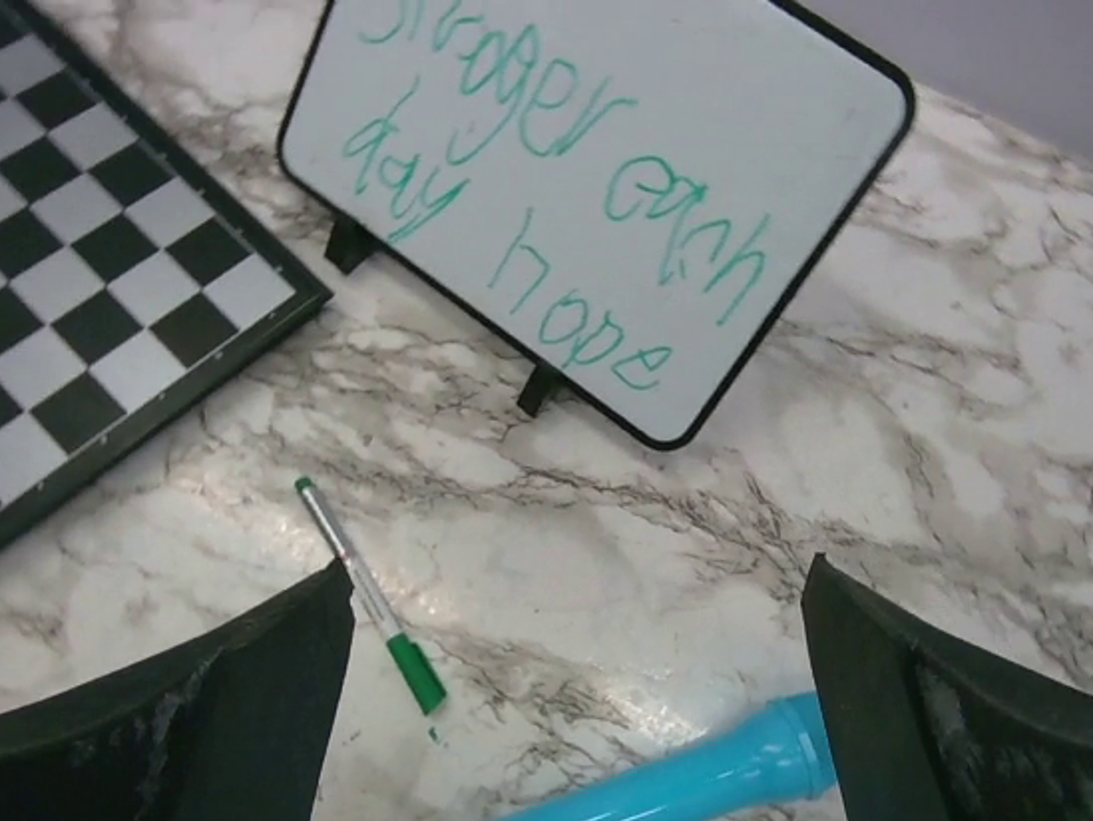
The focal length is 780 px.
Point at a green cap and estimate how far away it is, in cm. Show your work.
Position in the image: (427, 686)
Endpoints: (395, 635), (437, 705)
Apparent size = √((437 − 395)² + (705 − 635)²) = 82 px
Real size ≈ 4.1 cm
Depth = focal length × real size / apparent size = 780 × 4.1 / 82 = 39.0 cm
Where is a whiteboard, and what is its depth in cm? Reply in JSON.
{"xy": [620, 178], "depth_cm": 39.0}
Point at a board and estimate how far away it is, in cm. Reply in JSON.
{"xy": [124, 287], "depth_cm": 42.3}
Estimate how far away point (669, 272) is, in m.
0.394
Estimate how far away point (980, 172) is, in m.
0.542
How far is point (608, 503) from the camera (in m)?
0.434
